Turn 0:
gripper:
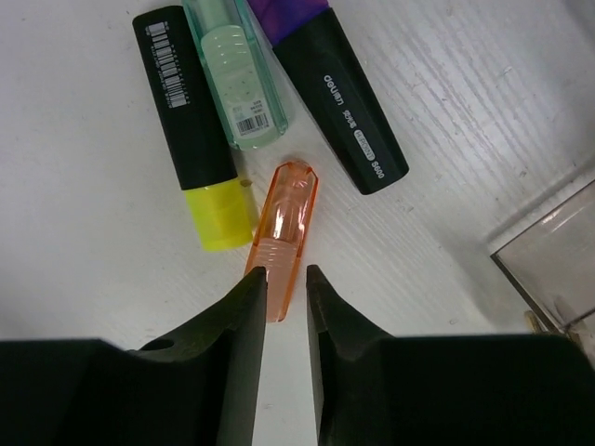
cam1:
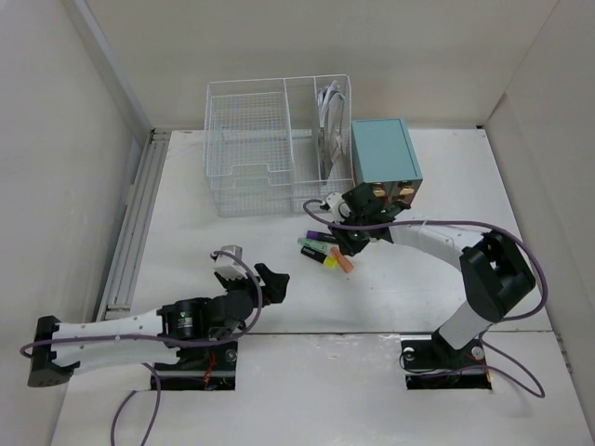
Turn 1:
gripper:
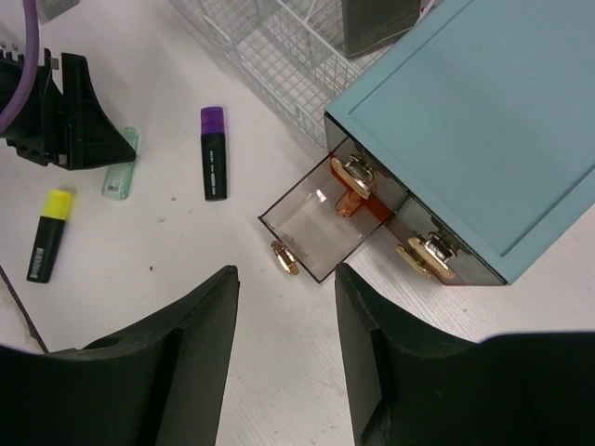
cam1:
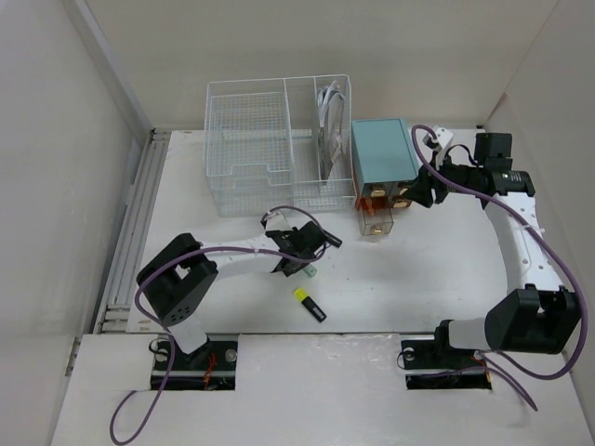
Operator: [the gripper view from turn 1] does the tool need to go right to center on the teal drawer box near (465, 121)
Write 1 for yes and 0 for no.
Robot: 1
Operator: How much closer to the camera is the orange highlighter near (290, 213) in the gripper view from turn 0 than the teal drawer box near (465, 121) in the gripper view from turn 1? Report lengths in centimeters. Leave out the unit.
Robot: 6.7
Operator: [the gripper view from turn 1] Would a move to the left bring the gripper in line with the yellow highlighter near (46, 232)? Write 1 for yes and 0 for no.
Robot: 1
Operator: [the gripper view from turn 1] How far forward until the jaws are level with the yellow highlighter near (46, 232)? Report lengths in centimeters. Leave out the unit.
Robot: 17.4
